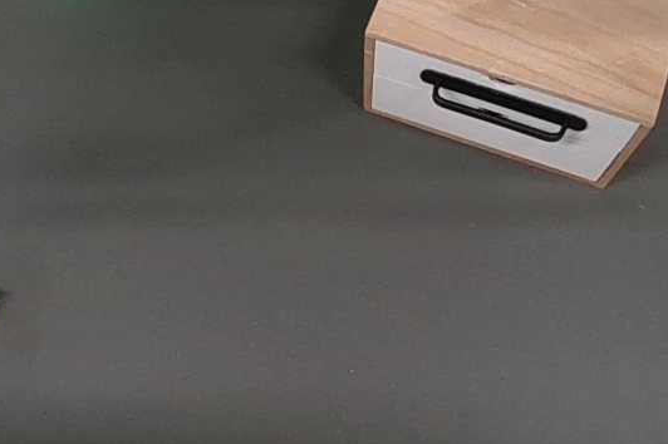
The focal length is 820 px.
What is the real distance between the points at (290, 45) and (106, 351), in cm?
50.3
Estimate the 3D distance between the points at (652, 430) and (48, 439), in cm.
73.9
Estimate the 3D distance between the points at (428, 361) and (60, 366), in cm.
46.9
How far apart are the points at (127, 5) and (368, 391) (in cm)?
67.2
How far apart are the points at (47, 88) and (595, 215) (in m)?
0.790
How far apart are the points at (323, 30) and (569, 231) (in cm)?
45.1
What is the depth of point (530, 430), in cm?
99.6
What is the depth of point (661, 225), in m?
1.077
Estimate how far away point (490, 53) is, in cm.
94.2
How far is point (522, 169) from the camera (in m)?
1.113
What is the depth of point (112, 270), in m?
1.092
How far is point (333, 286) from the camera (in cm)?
107.3
